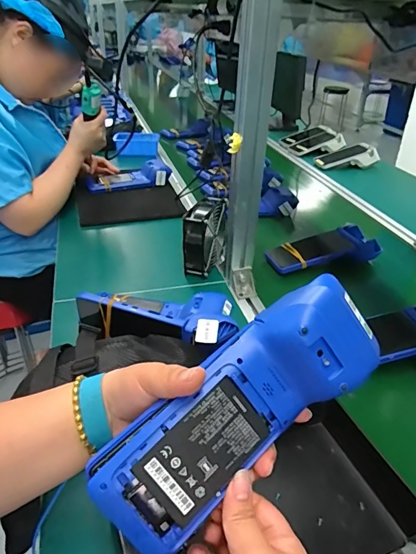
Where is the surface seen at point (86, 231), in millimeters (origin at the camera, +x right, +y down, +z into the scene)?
(-273, -102, 937)

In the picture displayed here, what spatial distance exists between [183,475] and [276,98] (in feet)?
5.477

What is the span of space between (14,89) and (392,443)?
47.44 inches

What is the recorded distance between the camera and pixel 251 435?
1.000 feet

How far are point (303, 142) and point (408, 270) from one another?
2.489 feet

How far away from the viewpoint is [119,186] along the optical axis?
3.615 feet

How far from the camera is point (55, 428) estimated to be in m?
0.334

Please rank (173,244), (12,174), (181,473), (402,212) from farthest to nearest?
(402,212)
(173,244)
(12,174)
(181,473)

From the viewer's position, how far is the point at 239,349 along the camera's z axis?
1.010ft

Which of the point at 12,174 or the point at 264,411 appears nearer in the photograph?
the point at 264,411

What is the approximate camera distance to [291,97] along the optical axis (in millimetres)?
1670

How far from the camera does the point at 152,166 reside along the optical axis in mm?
1121

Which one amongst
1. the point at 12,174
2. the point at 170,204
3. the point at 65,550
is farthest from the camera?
the point at 170,204

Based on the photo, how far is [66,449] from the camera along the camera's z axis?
1.094 ft

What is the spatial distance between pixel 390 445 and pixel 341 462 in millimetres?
533

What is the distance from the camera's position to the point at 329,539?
1.264 ft

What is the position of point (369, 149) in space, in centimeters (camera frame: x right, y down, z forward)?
(52.2, -41.0, 134.7)

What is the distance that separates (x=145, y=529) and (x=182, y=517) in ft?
0.085

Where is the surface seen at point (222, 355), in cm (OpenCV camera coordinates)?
(1.1, 5.7, 30.5)

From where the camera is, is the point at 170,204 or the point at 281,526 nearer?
the point at 281,526

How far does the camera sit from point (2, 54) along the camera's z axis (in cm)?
90.3

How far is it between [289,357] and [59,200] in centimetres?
81.1
